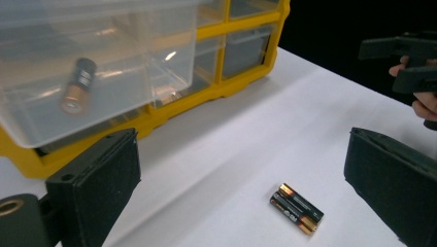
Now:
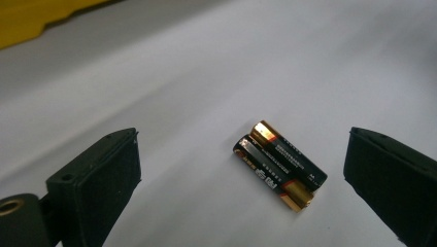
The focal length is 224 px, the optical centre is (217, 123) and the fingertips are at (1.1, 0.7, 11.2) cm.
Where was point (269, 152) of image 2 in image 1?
[290, 201]
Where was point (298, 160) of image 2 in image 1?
[307, 205]
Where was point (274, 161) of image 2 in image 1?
[294, 205]
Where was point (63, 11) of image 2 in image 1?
[164, 120]
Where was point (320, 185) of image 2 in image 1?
[320, 219]
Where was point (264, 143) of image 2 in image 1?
[287, 196]
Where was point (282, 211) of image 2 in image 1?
[301, 234]
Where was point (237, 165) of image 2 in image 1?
[272, 208]
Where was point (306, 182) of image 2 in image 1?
[312, 217]
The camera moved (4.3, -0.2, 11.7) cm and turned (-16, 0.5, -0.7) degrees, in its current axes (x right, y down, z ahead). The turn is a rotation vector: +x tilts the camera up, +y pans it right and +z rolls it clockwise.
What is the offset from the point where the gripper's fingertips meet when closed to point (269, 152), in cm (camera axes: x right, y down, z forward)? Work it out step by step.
In image 1: (290, 201)
Lens distortion: small
Corrected for the turn = (290, 201) rotated by (16, -0.5, 0.7) degrees = (283, 136)
Shift in y = 136 - 152 = -16 px
Pixels from centre = 136 - 123 = 13 px
Depth = (focal length · move down - pixels from centre · move ahead) / shift = (224 · (-0.2) - 13 · 11.7) / (-16) = (-44.8 - 152.1) / (-16) = -196.9 / (-16) = 12.3 cm
Right of the camera = (x - centre x) · depth / focal length = (269 - 217) · 12.3 / 224 = 2.9 cm
Down from the camera = (y - centre y) · depth / focal length = (152 - 123) · 12.3 / 224 = 1.6 cm
From the fingertips = (right, down, depth) - fingertips = (2.9, 1.6, 12.3) - (1.1, 0.7, 11.2) = (1.8, 0.9, 1.1) cm
Between the fingers? maybe
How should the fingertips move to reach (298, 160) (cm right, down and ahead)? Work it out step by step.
In image 1: (307, 205)
Lens distortion: small
Corrected for the turn = (307, 205) rotated by (16, -0.5, 0.7) degrees = (299, 140)
Shift in y = 140 - 160 = -20 px
Pixels from centre = 140 - 123 = 17 px
Depth = (focal length · move down - pixels from centre · move ahead) / shift = (224 · (-0.2) - 17 · 11.7) / (-20) = (-44.8 - 198.9) / (-20) = -243.7 / (-20) = 12.2 cm
Right of the camera = (x - centre x) · depth / focal length = (298 - 217) · 12.2 / 224 = 4.4 cm
Down from the camera = (y - centre y) · depth / focal length = (160 - 123) · 12.2 / 224 = 2.0 cm
From the fingertips = (right, down, depth) - fingertips = (4.4, 2.0, 12.2) - (1.1, 0.7, 11.2) = (3.3, 1.3, 1.0) cm
Between the fingers? maybe
